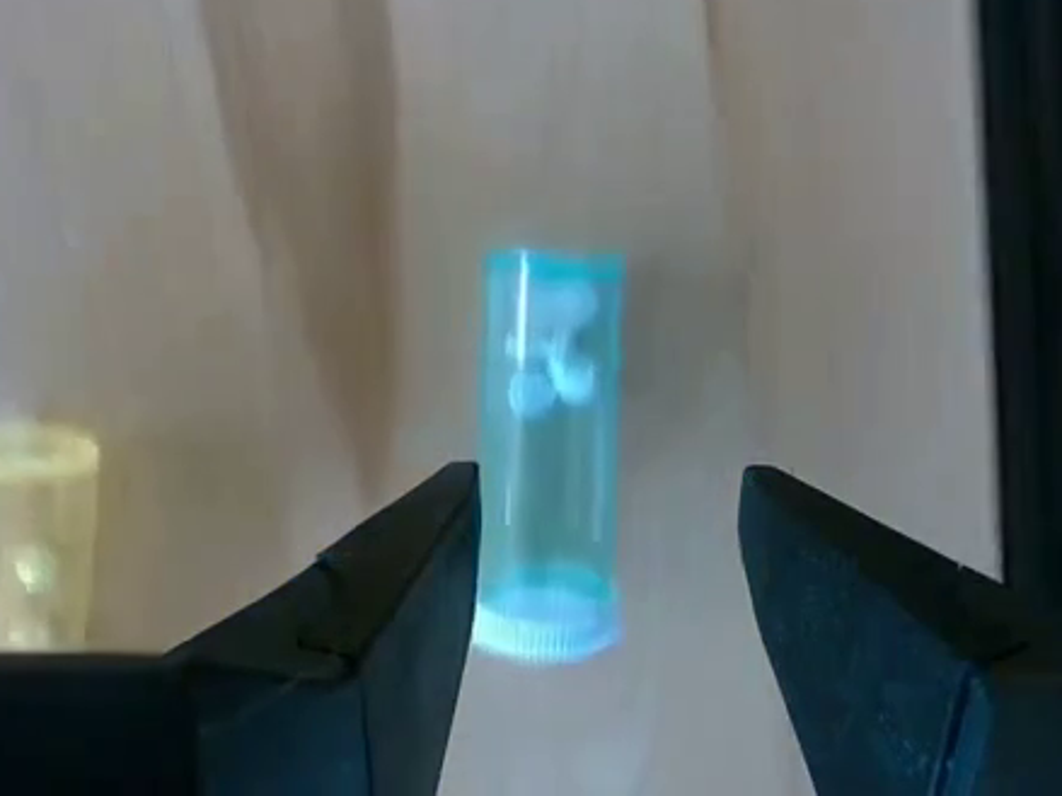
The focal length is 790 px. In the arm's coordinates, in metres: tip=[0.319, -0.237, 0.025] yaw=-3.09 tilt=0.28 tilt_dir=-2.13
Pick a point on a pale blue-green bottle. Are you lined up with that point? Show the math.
Pale blue-green bottle: pixel (550, 451)
Spot straight below the gripper: (593, 465)
Error right in the picture: about -0.007 m
Error up in the picture: about 0.002 m
Picture right, in the arm's axes = (cos(yaw), sin(yaw)) = (cos(-3.09), sin(-3.09)) = (-0.999, -0.052)
Picture up, in the arm's axes = (-sin(yaw), cos(yaw)) = (0.052, -0.999)
Move = error right * picture right + error up * picture up = -0.007 * (-0.999, -0.052) + 0.002 * (0.052, -0.999) = (0.007, -0.002) m
Goal = tip + move = (0.319, -0.237) + (0.007, -0.002) = (0.326, -0.239) m
Distance to move = sqrt(0.007^2 + (-0.002)^2) = 0.007 m
Lined up (within 0.02 m)? 0.007 < 0.02, so yes
